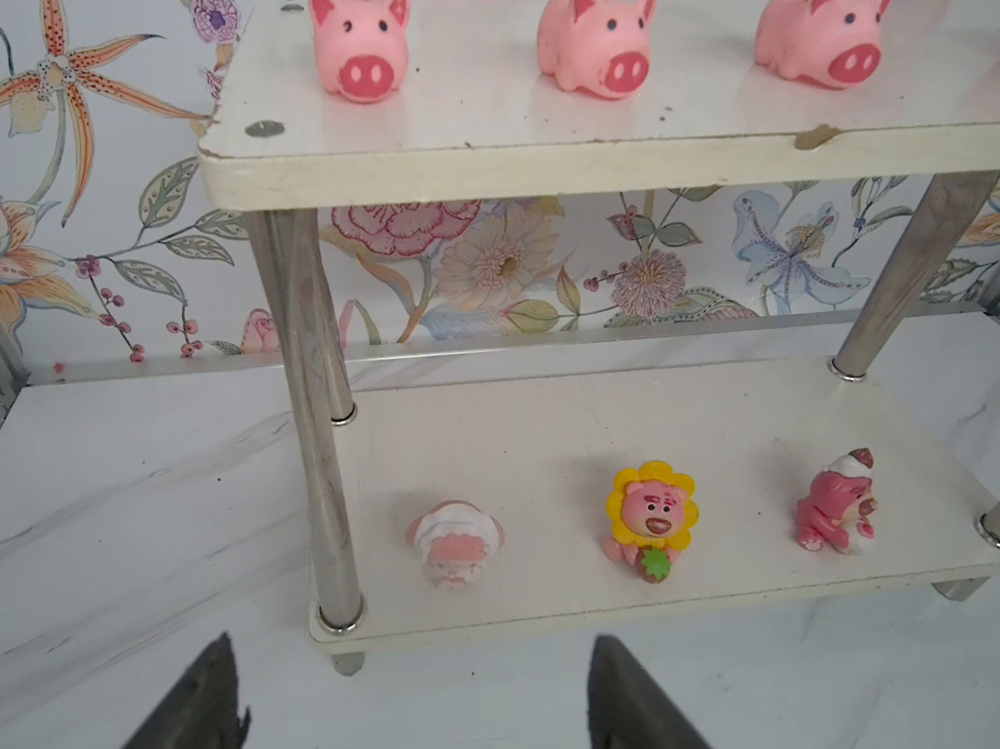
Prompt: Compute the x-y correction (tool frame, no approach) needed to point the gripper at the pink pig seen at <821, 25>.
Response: Right 13.7 cm; up 9.3 cm

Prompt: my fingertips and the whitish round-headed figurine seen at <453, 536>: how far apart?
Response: ~24.5 cm

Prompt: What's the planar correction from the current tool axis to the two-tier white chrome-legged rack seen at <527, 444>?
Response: Right 8.9 cm; down 18.0 cm

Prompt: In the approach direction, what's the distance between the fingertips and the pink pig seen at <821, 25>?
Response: ~15.5 cm

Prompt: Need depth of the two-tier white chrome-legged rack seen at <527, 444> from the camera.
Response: ~45.4 cm

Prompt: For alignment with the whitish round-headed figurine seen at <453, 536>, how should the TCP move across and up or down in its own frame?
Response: Right 2.3 cm; down 15.5 cm

